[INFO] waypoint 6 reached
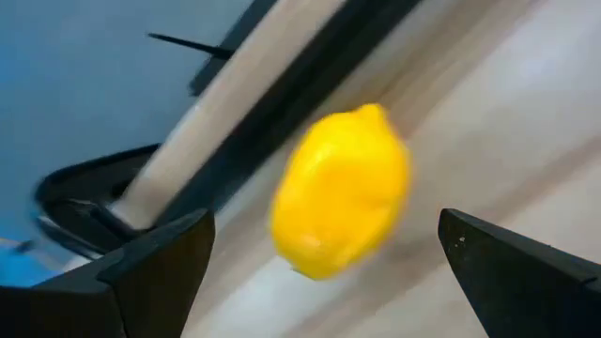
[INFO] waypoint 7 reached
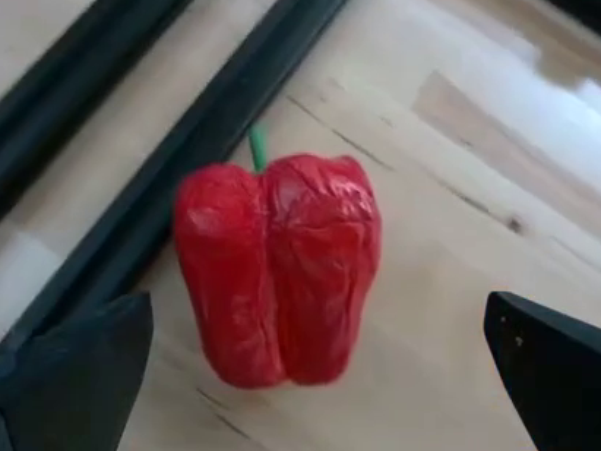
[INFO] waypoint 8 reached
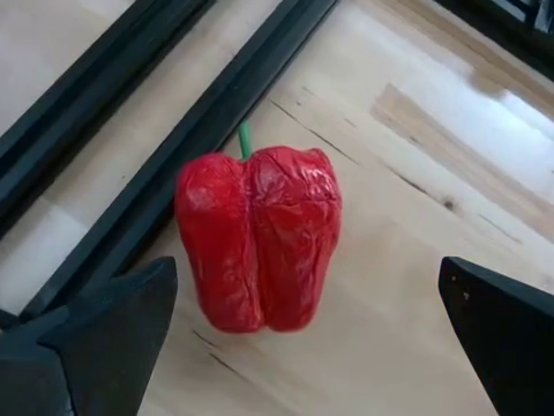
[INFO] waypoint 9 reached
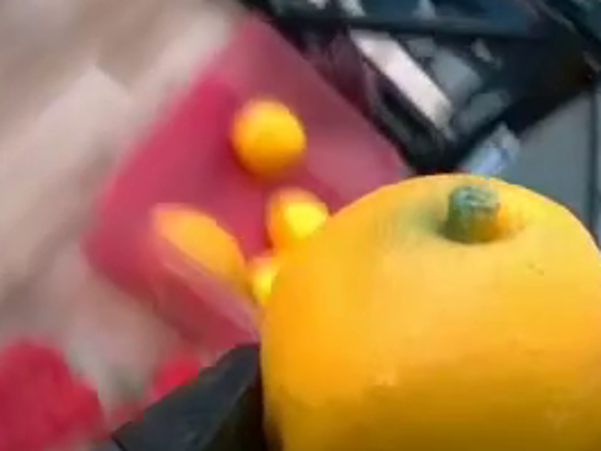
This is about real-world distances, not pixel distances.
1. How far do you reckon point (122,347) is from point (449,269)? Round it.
0.41 metres.
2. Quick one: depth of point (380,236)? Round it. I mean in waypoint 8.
0.20 metres.
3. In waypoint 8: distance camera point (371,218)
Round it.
0.20 metres.
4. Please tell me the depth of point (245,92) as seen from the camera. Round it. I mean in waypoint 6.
0.14 metres.
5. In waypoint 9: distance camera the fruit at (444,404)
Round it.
0.08 metres.
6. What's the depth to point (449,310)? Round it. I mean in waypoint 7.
0.20 metres.
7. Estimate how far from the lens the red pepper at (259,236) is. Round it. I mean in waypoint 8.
0.13 metres.
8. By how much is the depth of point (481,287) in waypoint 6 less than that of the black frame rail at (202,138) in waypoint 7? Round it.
0.10 metres.
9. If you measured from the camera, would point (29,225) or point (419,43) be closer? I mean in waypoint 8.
Point (29,225).
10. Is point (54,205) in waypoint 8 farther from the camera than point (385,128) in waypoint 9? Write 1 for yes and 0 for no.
0
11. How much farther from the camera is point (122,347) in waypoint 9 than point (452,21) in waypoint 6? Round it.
0.34 metres.
